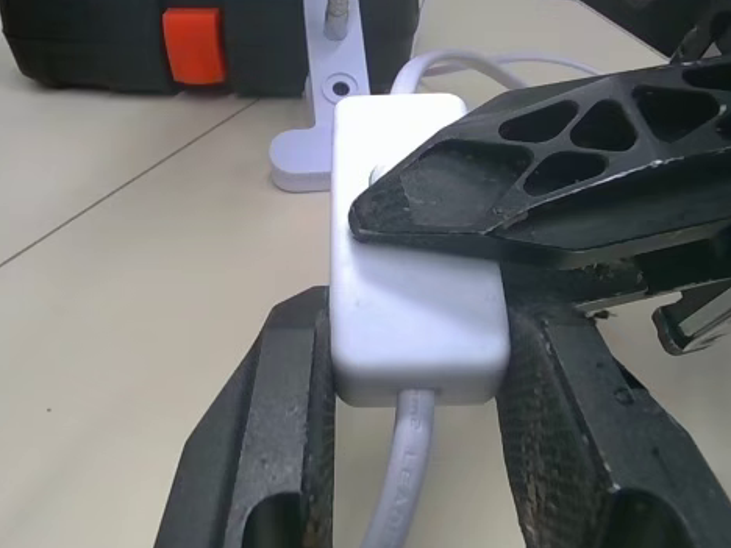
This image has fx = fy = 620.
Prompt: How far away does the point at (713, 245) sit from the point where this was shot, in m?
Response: 0.117

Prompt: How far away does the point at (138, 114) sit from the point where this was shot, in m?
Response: 0.351

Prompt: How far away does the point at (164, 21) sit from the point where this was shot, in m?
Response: 0.339

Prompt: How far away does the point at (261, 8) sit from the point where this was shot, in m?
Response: 0.335

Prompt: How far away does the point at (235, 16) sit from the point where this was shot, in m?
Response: 0.338

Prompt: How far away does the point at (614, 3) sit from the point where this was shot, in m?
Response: 0.150

